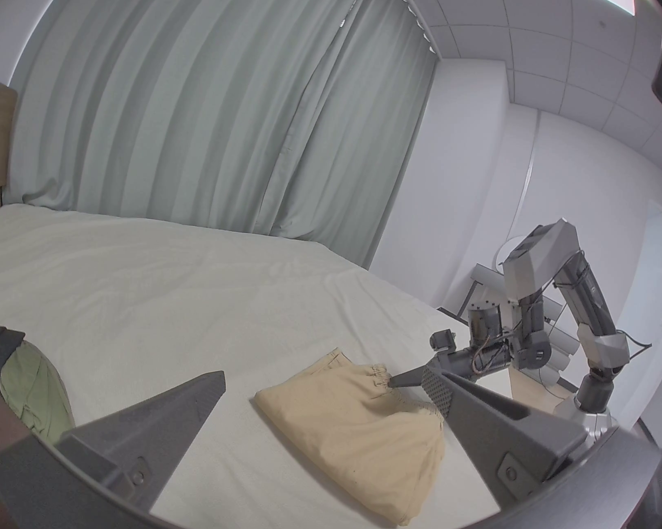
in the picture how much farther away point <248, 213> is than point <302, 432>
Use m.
1.027m farther.

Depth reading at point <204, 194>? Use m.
That's 0.978m.

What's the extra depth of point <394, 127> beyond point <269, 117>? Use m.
Approximately 0.698m.

